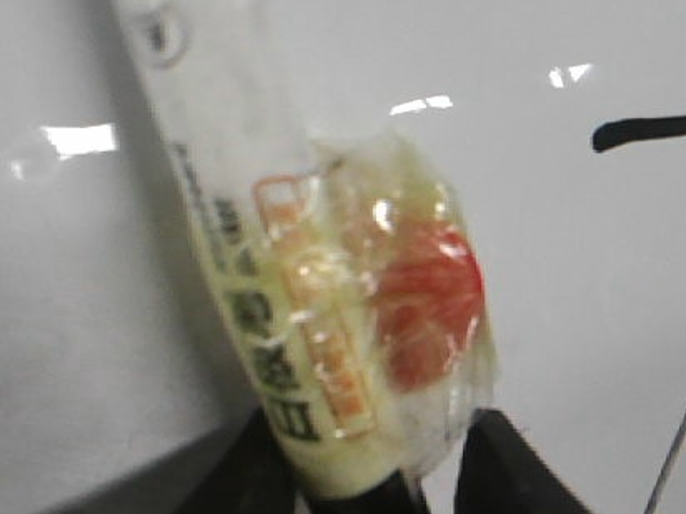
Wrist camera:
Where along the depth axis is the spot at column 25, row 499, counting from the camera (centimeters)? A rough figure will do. ~11 centimeters.
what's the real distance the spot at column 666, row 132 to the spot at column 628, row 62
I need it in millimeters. ~16 millimeters.
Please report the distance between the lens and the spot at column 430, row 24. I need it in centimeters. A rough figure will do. ~11 centimeters.
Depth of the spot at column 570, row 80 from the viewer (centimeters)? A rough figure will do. ~13 centimeters.
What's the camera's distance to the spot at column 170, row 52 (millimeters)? ~89 millimeters.
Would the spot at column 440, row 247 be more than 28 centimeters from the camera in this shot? No.
